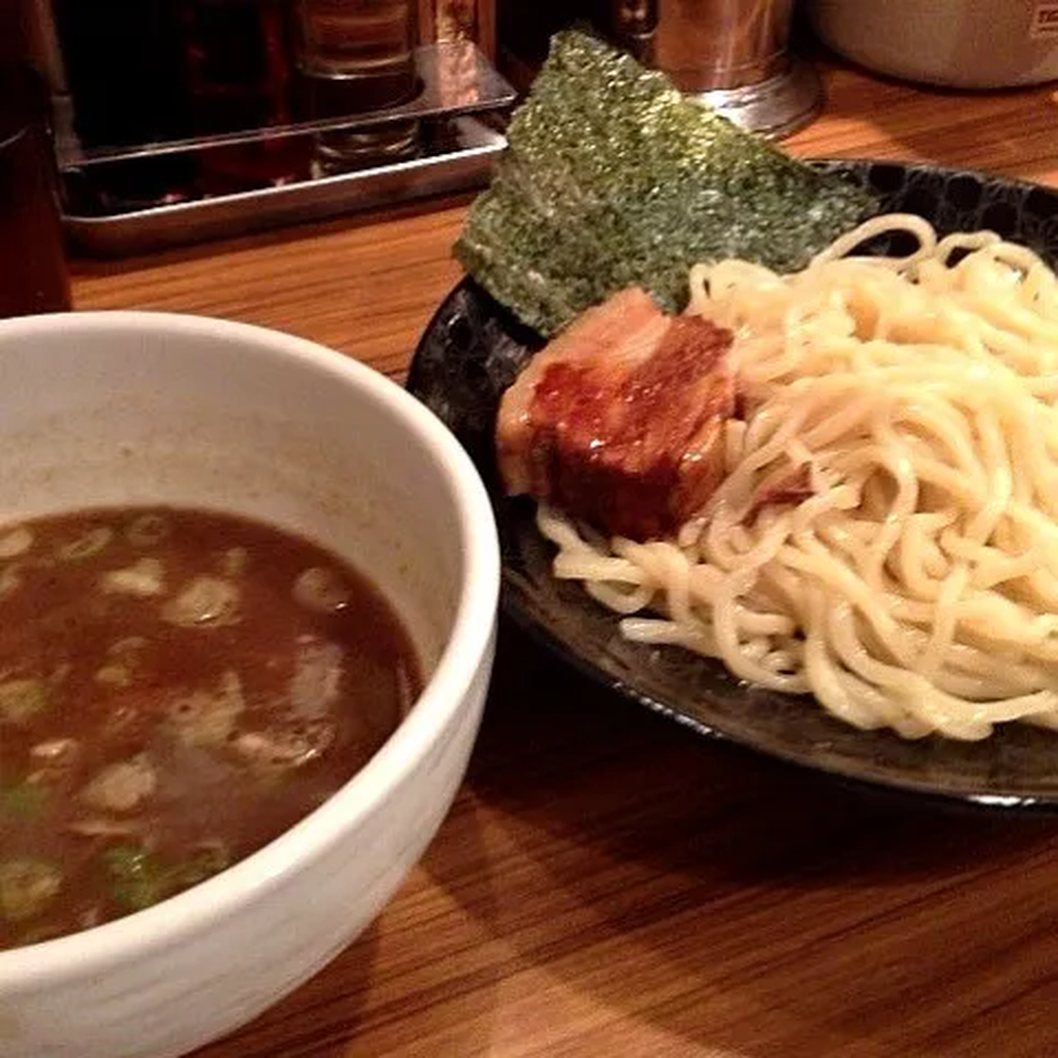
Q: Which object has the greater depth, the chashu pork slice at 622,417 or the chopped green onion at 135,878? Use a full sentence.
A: For the chashu pork slice at 622,417 versus the chopped green onion at 135,878, the deeper object is the chashu pork slice.
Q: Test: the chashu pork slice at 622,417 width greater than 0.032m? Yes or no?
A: Yes.
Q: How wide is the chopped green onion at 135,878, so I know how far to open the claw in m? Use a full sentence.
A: For the chopped green onion at 135,878, the width is 0.012m.
